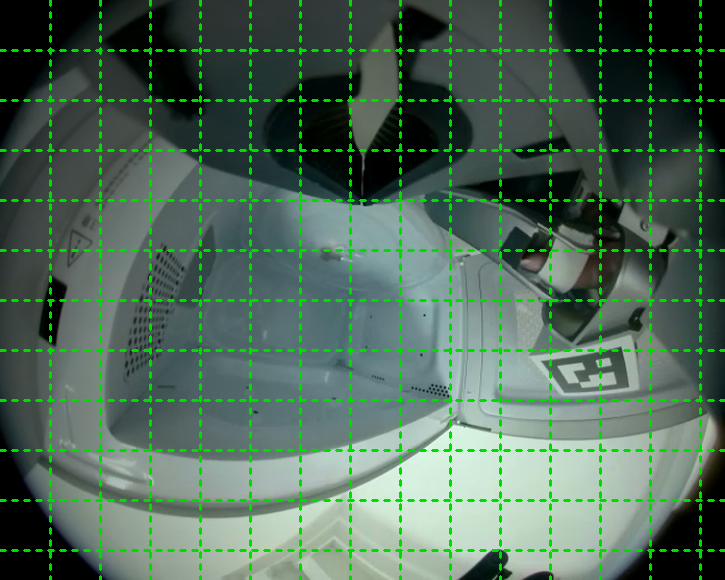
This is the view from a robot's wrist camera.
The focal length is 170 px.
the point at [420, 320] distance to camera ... 273 millimeters
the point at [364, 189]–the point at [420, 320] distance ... 232 millimeters
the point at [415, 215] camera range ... 167 millimeters
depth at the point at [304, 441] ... 68 millimeters
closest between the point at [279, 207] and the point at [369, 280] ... the point at [279, 207]
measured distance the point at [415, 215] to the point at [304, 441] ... 204 millimeters
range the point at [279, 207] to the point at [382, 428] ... 224 millimeters
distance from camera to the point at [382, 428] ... 100 millimeters
